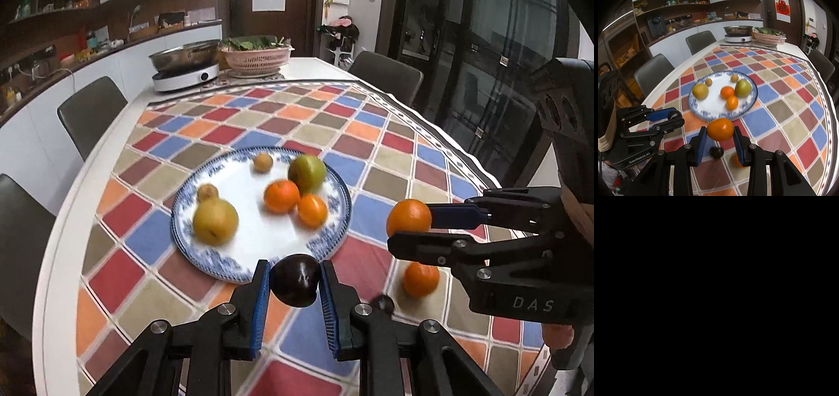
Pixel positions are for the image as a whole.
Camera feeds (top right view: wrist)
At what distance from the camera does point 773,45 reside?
0.53 m

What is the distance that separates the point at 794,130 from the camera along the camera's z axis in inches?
6.84

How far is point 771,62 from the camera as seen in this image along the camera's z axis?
0.39 meters

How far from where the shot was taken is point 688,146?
77 mm

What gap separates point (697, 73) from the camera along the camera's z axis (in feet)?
1.34

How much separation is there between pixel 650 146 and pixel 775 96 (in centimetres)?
31.6

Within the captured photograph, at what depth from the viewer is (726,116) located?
22.8 centimetres

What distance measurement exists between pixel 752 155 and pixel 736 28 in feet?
2.63

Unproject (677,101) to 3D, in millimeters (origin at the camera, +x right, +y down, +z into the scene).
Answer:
(-152, -11, 312)

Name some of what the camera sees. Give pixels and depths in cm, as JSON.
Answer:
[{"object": "checked tablecloth", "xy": [786, 105], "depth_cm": 22.4}, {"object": "small orange", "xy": [720, 131], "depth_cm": 10.8}]

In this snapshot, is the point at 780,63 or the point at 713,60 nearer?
the point at 780,63

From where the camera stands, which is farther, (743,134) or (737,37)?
(737,37)

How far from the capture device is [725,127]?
11.0 centimetres

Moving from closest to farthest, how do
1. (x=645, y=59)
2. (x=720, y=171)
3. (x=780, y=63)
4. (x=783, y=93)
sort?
(x=720, y=171) → (x=783, y=93) → (x=780, y=63) → (x=645, y=59)

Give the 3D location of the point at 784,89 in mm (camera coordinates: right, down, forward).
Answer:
(225, -52, 264)

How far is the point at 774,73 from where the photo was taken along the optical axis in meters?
0.33

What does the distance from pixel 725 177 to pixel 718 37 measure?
201.6 cm

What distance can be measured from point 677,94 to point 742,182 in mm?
349
